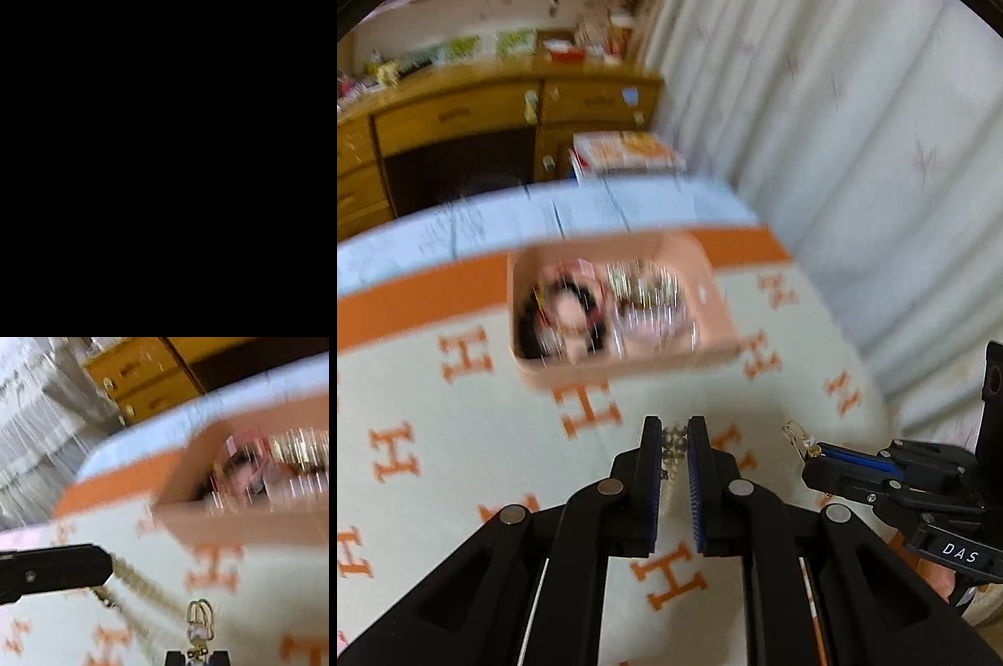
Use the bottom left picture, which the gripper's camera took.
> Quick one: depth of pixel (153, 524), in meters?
Close to 0.37 m.
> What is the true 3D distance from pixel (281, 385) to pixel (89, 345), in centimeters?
Straight line: 114 cm.
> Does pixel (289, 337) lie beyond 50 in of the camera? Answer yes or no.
No.
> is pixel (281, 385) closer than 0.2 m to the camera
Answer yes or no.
No.
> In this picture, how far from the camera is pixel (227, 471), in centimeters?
About 34 cm.
